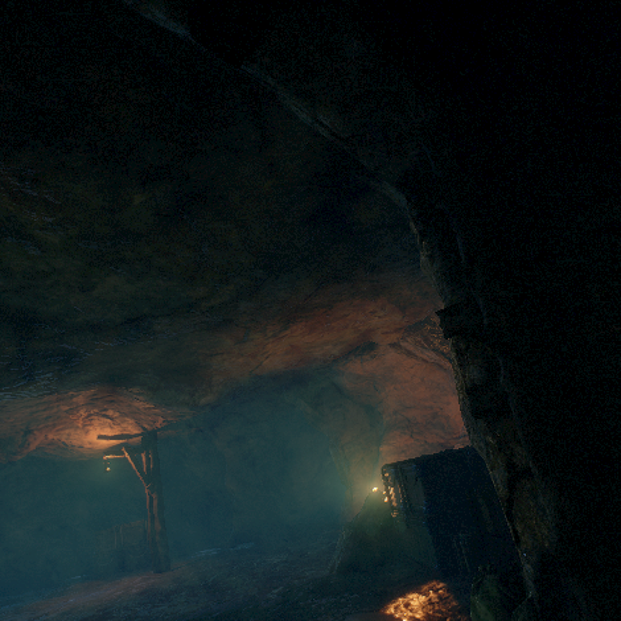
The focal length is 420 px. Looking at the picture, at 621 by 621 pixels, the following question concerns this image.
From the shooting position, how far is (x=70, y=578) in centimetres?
1704

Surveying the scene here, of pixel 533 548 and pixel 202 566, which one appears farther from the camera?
pixel 202 566

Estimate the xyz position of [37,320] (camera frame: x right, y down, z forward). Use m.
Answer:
(-3.98, 0.17, 6.25)

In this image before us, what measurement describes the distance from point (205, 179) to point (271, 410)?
1272 centimetres

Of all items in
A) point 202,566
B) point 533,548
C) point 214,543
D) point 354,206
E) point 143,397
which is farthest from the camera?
point 214,543

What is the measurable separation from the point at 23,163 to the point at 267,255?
9.59 ft

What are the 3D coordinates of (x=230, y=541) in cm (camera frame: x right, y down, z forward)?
(-330, 956, 1666)

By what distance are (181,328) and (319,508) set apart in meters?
14.3

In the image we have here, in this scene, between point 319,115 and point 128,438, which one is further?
point 128,438

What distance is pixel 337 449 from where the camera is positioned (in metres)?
14.1

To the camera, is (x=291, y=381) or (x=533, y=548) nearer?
(x=533, y=548)

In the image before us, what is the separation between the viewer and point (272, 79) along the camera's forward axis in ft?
10.3

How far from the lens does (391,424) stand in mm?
13013

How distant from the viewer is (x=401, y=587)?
6.20 m

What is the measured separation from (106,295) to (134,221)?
1725mm

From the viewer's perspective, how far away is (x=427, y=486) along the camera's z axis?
22.0 ft

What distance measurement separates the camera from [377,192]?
5.61 meters

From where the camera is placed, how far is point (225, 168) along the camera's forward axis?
14.5 ft

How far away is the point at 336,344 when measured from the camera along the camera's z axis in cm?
1143

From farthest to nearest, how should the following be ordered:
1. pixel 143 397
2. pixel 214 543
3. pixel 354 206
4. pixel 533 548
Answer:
pixel 214 543
pixel 143 397
pixel 354 206
pixel 533 548

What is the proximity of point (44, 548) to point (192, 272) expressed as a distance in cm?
1925

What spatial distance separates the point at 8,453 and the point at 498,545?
14680 mm

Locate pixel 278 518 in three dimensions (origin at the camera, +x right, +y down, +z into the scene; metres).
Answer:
(-1.36, 8.80, 17.05)
